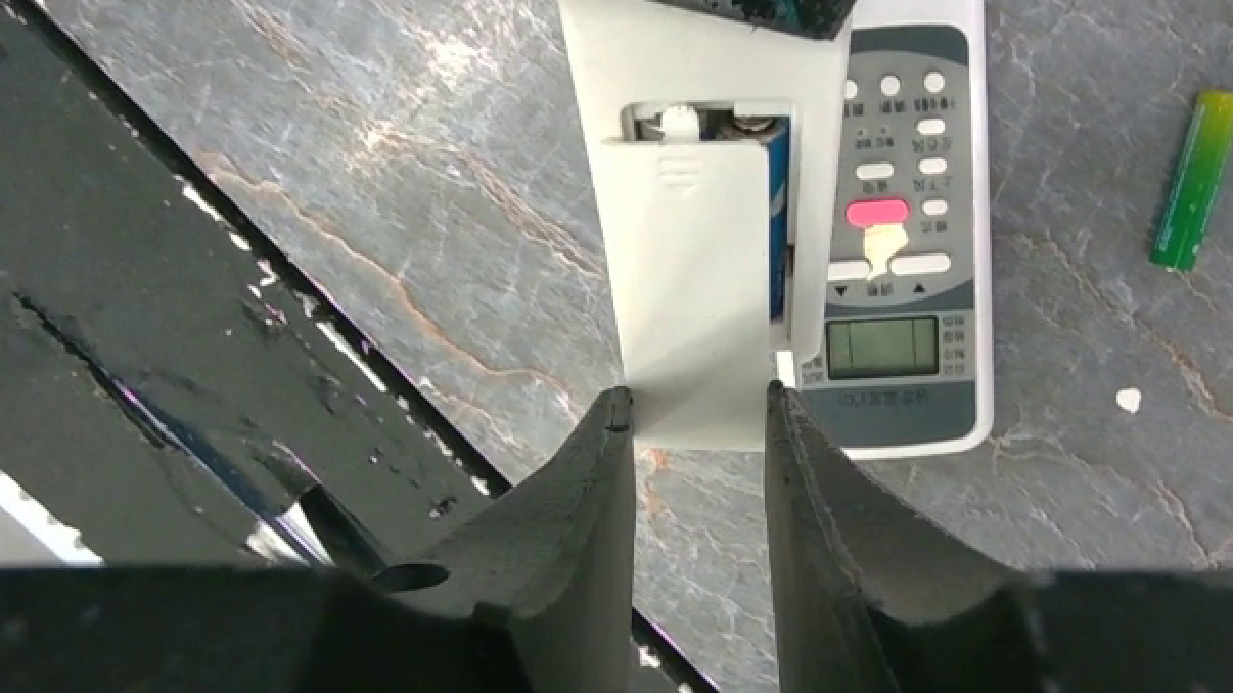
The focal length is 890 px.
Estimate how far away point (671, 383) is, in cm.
14.5
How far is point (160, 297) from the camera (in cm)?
25.1
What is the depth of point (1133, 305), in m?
0.228
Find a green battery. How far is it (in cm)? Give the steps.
Location: (1217, 109)
Endpoints: (1168, 267), (1224, 92)
Apparent size = √((1224 − 1168)² + (267 − 92)²) = 184 px
True size ≈ 4.2 cm
Depth = focal length × true size ÷ apparent size = 890 × 4.2 ÷ 184 = 20.3 cm
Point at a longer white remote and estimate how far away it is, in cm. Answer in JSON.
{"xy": [898, 375], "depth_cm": 22.2}
